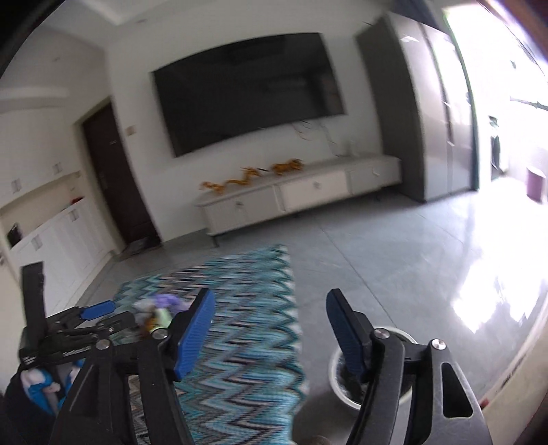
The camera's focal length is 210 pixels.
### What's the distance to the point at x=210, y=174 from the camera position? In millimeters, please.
1724 millimeters

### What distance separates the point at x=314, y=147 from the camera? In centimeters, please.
176.1 centimeters

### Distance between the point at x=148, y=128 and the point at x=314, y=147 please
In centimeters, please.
152.4 centimeters

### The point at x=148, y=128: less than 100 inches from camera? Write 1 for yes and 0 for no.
1

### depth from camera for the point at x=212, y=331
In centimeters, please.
38.2 centimeters

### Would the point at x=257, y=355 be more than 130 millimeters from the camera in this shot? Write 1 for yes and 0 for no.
1

